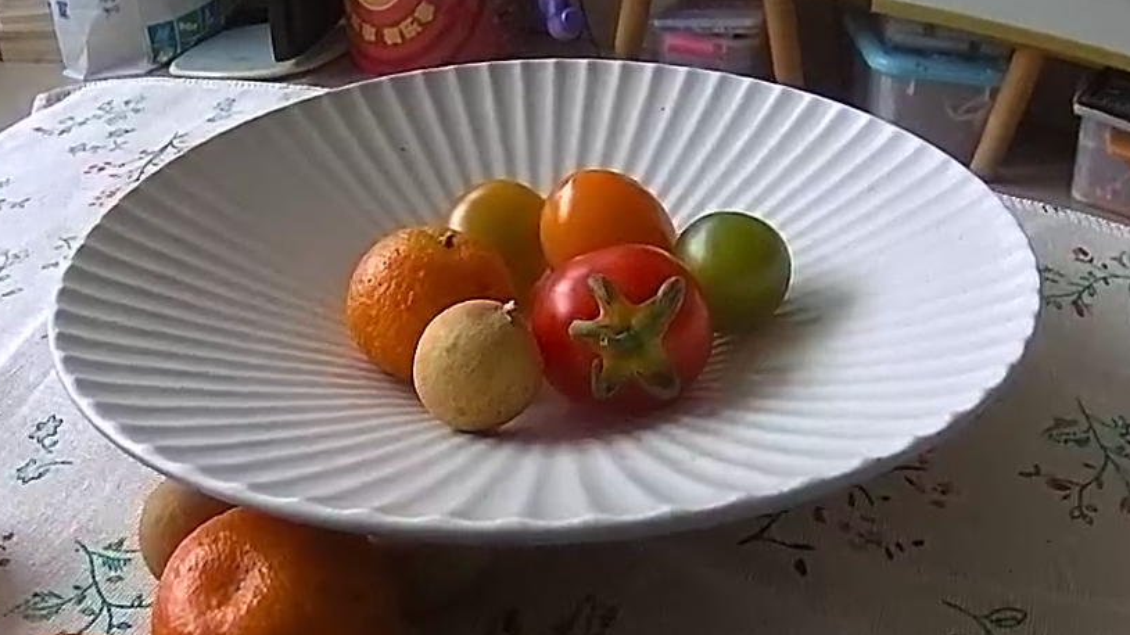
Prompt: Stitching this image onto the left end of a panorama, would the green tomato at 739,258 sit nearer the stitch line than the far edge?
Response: yes

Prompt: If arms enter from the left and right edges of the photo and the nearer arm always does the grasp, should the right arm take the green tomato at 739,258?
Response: yes

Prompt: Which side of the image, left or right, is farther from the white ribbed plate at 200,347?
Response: right

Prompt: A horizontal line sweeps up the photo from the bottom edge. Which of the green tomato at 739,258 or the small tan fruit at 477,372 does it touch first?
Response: the small tan fruit

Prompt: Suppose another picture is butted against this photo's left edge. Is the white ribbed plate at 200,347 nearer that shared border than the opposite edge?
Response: yes

